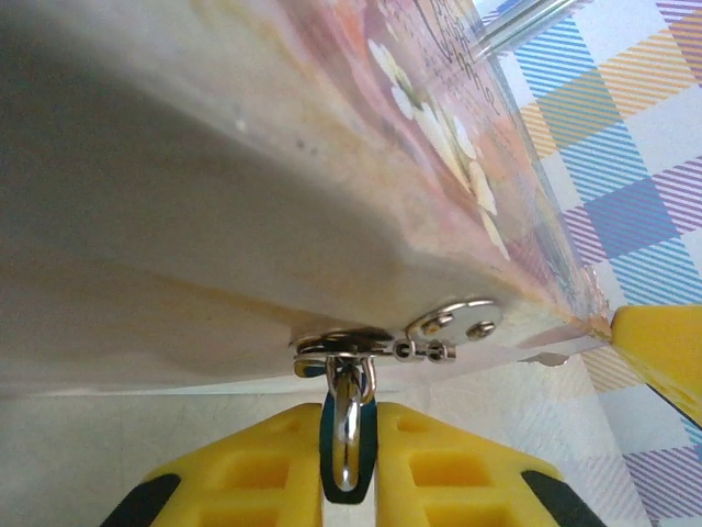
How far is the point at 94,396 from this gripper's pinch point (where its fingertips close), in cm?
5.6

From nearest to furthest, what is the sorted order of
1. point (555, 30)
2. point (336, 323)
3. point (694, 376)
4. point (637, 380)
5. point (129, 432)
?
point (336, 323) → point (129, 432) → point (694, 376) → point (637, 380) → point (555, 30)

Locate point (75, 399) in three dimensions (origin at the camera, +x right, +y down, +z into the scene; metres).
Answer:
(-0.057, 0.028, 0.090)

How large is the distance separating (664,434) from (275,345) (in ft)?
2.289

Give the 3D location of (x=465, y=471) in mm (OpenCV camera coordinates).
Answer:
(19, 33, 69)

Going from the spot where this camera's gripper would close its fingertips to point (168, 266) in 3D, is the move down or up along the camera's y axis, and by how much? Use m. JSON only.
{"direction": "up", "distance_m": 0.035}

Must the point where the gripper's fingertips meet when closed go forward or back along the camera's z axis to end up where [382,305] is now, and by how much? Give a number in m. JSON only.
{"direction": "back", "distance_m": 0.022}

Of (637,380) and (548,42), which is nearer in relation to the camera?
(637,380)

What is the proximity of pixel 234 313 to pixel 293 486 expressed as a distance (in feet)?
0.090

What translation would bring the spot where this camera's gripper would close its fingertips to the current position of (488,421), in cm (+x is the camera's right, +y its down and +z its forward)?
(8.5, 5.8, 16.3)

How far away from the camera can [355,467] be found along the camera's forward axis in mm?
76

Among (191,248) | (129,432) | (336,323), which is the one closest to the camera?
(191,248)

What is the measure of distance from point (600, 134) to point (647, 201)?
115mm

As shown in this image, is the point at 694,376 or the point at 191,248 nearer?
the point at 191,248

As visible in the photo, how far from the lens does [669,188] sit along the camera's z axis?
57.1cm

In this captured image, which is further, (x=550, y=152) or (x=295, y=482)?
(x=550, y=152)

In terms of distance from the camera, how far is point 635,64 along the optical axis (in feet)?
1.929

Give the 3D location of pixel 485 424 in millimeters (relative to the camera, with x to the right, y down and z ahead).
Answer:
(82, 93, 249)

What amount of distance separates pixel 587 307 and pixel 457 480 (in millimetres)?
80

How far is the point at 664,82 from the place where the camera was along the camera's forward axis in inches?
22.51

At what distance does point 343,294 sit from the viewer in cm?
6.6

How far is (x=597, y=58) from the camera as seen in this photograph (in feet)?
2.010

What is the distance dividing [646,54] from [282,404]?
2.310 ft

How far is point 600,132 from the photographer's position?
0.613 metres

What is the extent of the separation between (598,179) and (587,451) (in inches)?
15.24

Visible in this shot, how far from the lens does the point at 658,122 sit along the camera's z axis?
576mm

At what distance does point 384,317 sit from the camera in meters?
0.075
